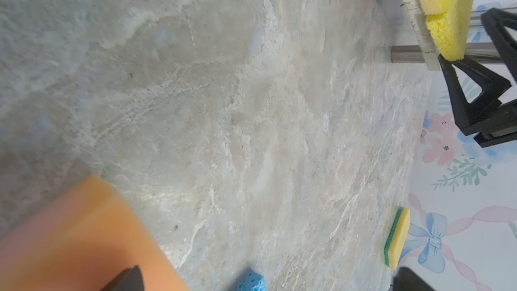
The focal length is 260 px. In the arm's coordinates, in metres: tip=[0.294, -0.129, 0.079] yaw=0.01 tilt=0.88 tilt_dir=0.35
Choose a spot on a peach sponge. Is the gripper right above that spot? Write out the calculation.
Peach sponge: pixel (61, 248)
Where the gripper would land: (163, 215)
Error right in the picture ≈ -0.048 m
Error up in the picture ≈ 0.019 m, ignoring height (the point only appears below the landing spot because of the viewpoint)
Picture right, in the arm's axes = (cos(yaw), sin(yaw)) = (cos(0.01), sin(0.01)) = (1.000, 0.010)
Picture up, in the arm's axes = (-sin(yaw), cos(yaw)) = (-0.010, 1.000)
Move = error right × picture right + error up × picture up = -0.048 × (1.000, 0.010) + 0.019 × (-0.010, 1.000) = (-0.048, 0.019) m
New position = tip + move = (0.294, -0.129) + (-0.048, 0.019) = (0.246, -0.110) m
Length of the move = √((-0.048)² + 0.019²) = 0.052 m
Lined up (within 0.02 m)? 0.052 ≥ 0.02, so no
